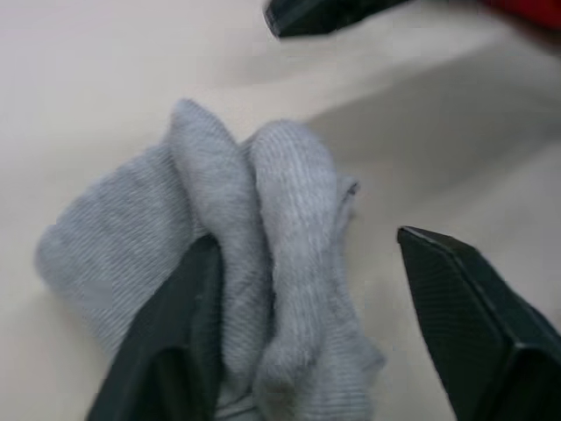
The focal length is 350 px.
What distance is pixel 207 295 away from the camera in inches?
2.63

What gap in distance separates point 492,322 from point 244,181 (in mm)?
60

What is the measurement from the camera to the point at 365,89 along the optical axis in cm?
17.2

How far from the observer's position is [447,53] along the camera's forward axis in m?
0.195

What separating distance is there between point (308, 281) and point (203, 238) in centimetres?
3.0

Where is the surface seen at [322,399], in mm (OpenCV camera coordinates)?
(9, 38, 69)

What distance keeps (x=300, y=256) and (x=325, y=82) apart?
0.412 ft

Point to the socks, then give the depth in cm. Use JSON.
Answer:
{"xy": [244, 264], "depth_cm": 8.1}

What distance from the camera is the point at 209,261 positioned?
75mm

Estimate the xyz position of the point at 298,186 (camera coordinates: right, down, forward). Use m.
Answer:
(0.005, -0.005, 0.079)

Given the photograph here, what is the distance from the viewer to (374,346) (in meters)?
0.087

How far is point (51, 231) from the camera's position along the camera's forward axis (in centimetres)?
9.6

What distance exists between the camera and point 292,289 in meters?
0.070

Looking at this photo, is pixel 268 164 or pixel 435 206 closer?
pixel 268 164

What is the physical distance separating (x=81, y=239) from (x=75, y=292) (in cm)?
1.4

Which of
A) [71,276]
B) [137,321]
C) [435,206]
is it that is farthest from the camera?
[435,206]

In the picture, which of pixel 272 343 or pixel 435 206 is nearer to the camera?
pixel 272 343

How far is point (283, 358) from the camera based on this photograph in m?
0.066
